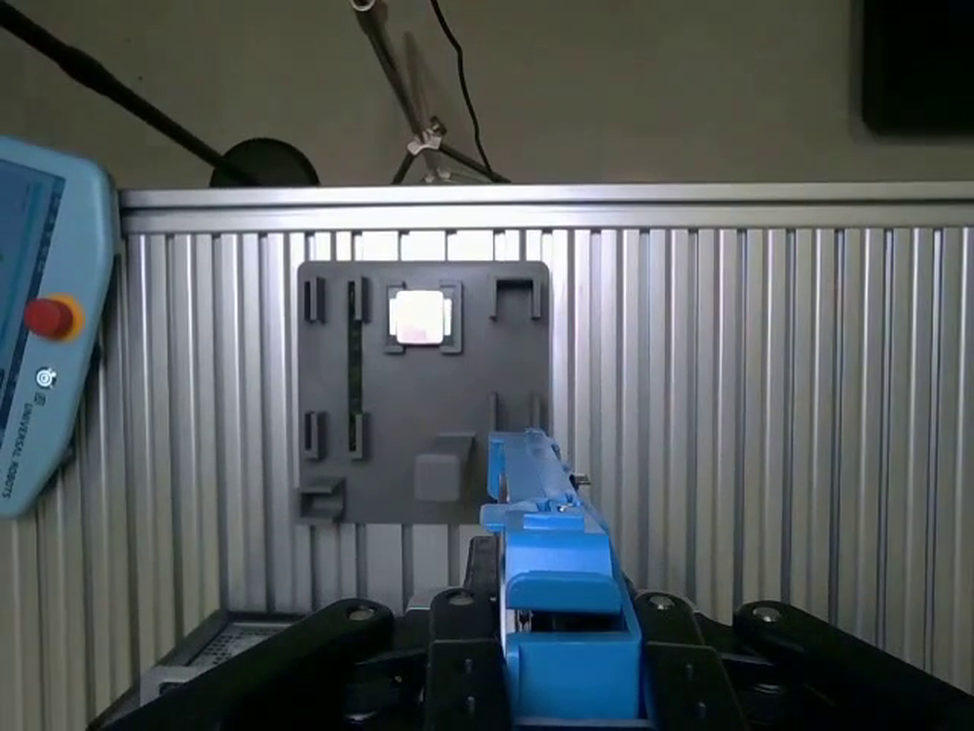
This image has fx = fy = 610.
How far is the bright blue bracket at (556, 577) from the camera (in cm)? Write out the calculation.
True size ≈ 2.2 cm
Opposite edges: (504, 586), (618, 567)
Size in the image = √((618 − 504)² + (586 − 567)²) = 116 px
Depth = focal length × true size ÷ size in the image = 610 × 2.2 ÷ 116 = 11.6 cm
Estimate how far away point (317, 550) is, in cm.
50.3
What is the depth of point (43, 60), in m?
1.30
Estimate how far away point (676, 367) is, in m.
0.49
